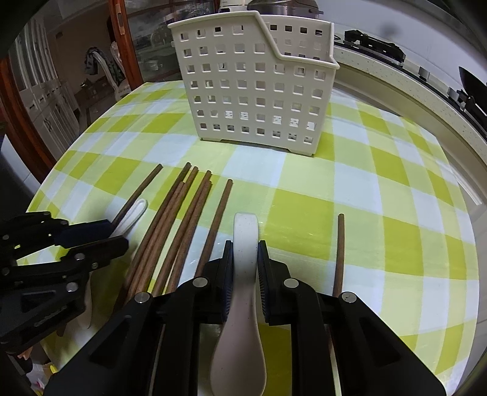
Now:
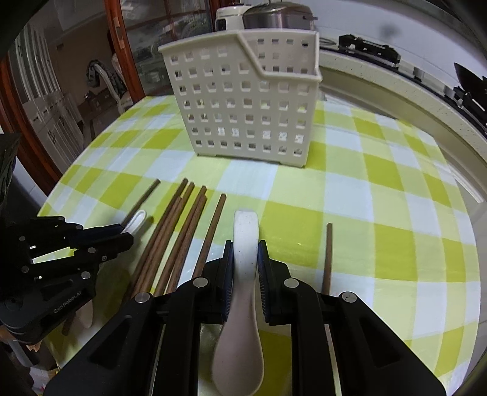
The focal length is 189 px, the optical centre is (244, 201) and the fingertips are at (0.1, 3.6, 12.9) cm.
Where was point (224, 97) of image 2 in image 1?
[235, 79]
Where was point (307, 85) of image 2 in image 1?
[324, 71]
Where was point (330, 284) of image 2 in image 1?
[343, 276]
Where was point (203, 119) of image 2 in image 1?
[210, 101]
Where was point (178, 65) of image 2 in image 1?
[188, 42]
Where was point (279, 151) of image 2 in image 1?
[289, 138]
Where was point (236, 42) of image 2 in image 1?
[253, 21]
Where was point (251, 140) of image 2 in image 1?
[261, 125]
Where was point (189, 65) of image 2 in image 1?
[200, 44]
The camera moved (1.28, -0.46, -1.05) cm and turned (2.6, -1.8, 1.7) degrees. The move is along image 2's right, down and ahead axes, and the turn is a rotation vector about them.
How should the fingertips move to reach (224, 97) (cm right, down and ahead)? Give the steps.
Same point in image 1: (235, 79)
Lens distortion: large, but it has little effect on this depth
Corrected for the turn = (235, 79) rotated by (-2.6, 1.8, -1.7) degrees = (238, 91)
Parallax in x = 238 - 224 = 14 px
Pixels from centre = 238 - 244 = -6 px
Depth = (focal length * move right - pixels from centre * move ahead) / parallax = (189 * 1.28 - (-6) * (-1.05)) / 14 = (241.92 - 6.3) / 14 = 235.62 / 14 = 16.8 cm
Right of the camera: about -2.1 cm
Down from the camera: about -10.4 cm
From the fingertips = (right, down, depth) - fingertips = (-2.1, -10.4, 16.8) - (0.1, 3.6, 12.9) = (-2.2, -14.0, 3.9) cm
Between the fingers? no
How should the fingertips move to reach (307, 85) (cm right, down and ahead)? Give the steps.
Same point in image 1: (324, 71)
Lens distortion: too large to triangulate
Depth by eye: about 12.9 cm
Right of the camera: about 5.2 cm
Down from the camera: about -9.7 cm
From the fingertips = (right, down, depth) - fingertips = (5.2, -9.7, 12.9) - (0.1, 3.6, 12.9) = (5.1, -13.3, 0.0) cm
Between the fingers? no
